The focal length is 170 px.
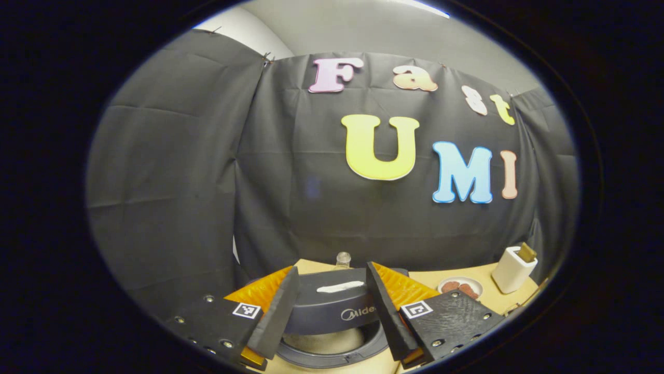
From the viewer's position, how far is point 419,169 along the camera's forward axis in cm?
65.6

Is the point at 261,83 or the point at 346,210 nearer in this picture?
the point at 346,210

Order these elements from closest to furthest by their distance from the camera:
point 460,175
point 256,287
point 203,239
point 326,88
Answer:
point 256,287
point 203,239
point 460,175
point 326,88

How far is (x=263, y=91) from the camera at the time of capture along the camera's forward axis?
781 mm

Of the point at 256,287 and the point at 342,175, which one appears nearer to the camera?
the point at 256,287

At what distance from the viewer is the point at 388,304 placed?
7.7 centimetres

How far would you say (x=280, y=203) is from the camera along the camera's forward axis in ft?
2.460

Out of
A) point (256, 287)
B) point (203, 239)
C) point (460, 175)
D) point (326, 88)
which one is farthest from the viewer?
point (326, 88)

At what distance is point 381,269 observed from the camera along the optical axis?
5.40 inches

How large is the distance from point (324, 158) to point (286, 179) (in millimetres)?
210

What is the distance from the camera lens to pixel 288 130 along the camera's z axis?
0.755m

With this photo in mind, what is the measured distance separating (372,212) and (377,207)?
30 millimetres

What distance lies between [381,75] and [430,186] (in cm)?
73.4

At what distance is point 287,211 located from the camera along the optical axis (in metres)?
0.751

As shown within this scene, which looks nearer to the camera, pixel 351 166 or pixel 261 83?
pixel 351 166

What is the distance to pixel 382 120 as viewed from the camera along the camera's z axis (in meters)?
0.682

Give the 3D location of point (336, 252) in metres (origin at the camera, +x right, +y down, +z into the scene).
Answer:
(0.021, 0.337, 0.724)

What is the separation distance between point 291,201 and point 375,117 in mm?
592

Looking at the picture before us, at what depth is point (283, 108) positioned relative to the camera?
0.766m

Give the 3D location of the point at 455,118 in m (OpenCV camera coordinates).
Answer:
(0.640, -0.421, 0.609)

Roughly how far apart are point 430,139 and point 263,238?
1.001 m

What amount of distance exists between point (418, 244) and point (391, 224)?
0.184 metres

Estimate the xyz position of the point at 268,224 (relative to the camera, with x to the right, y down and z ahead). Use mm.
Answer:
(-320, 197, 769)
